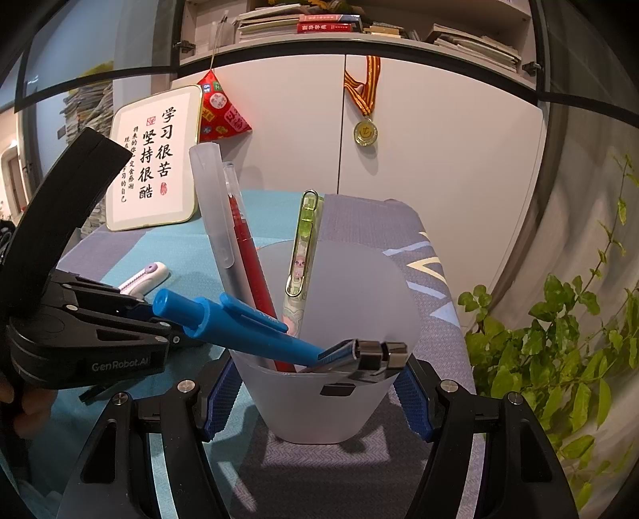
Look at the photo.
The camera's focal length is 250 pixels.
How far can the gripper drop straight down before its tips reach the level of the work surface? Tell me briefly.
I'd estimate 4.3 cm.

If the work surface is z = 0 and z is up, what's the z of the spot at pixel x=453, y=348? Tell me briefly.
Its height is 0.0 cm.

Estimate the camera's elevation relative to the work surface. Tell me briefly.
It's 15.0 cm up.

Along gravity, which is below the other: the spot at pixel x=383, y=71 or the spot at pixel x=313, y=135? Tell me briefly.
The spot at pixel x=313, y=135 is lower.

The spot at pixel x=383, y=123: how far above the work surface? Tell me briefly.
Its height is 13.7 cm.

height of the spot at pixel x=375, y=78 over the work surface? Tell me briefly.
It's 24.5 cm up.

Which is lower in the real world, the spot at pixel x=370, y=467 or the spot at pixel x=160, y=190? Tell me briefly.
The spot at pixel x=370, y=467 is lower.

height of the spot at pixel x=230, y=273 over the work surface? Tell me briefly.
Its height is 10.4 cm.

